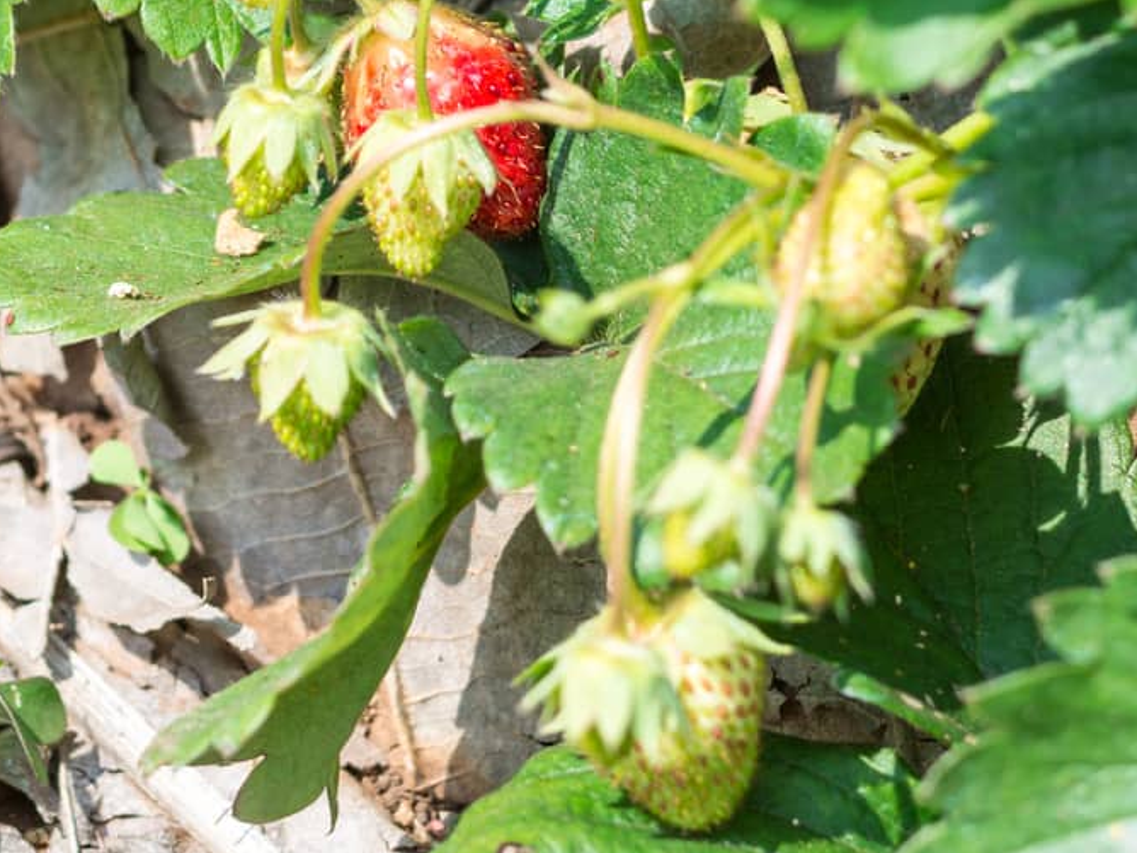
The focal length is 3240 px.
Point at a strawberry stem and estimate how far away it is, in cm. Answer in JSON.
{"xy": [628, 452], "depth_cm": 32.8}
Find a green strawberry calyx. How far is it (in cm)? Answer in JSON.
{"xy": [302, 356], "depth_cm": 36.8}
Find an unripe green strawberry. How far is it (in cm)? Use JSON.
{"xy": [662, 705], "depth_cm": 33.1}
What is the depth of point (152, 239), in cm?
41.5
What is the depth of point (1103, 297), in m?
0.323
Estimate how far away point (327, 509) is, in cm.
45.6
